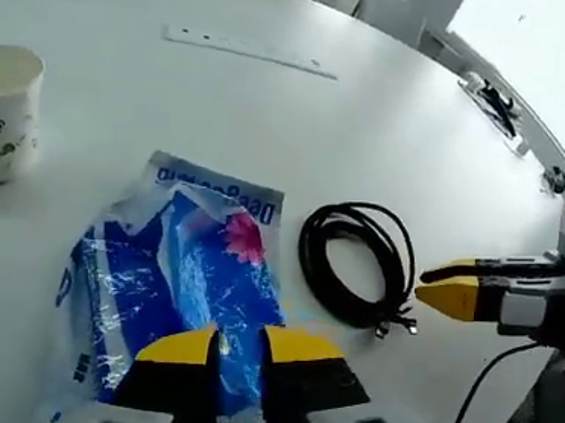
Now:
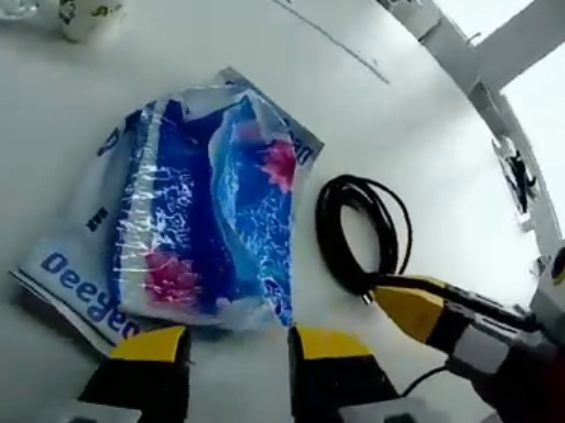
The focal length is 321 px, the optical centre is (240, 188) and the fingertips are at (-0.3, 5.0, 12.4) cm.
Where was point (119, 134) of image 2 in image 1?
[70, 274]
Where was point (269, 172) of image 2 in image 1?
[235, 251]
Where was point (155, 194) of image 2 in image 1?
[123, 320]
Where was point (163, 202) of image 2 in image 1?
[133, 325]
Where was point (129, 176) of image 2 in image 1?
[94, 312]
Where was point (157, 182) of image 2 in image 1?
[121, 308]
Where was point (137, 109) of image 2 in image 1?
[78, 241]
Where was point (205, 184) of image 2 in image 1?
[168, 298]
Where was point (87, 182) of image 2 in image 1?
[57, 338]
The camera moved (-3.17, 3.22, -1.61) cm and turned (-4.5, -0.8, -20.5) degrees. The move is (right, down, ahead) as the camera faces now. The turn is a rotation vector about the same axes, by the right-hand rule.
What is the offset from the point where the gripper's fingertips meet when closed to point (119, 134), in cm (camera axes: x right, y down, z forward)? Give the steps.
In image 1: (70, 274)
Lens distortion: too large to triangulate
Estimated depth ≈ 18.1 cm
Right of the camera ≈ -7.3 cm
Down from the camera ≈ -3.3 cm
Offset = (right, down, depth) − fingertips = (-7.3, -3.3, 18.1) − (-0.3, 5.0, 12.4) = (-7.0, -8.3, 5.7) cm
Between the fingers? no
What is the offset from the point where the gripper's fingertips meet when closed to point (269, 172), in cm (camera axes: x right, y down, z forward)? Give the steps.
In image 1: (235, 251)
Lens distortion: small
With the camera's turn undone = (235, 251) rotated by (4.5, 0.8, 20.5) degrees = (222, 221)
Shift in y = 221 − 172 = 49 px
Pixels from centre = 221 − 188 = 33 px
Depth = (focal length × move down − pixels from centre × move ahead) / shift = (321 × 3.22 − 33 × (-1.61)) / 49 = (1033.62 − (-53.13)) / 49 = 1086.75 / 49 = 22.2 cm
Right of the camera = (x − centre x) × depth / focal length = (269 − 240) × 22.2 / 321 = 2.0 cm
Down from the camera = (y − centre y) × depth / focal length = (172 − 188) × 22.2 / 321 = -1.1 cm
Offset = (right, down, depth) − fingertips = (2.0, -1.1, 22.2) − (-0.3, 5.0, 12.4) = (2.3, -6.1, 9.8) cm
Between the fingers? no
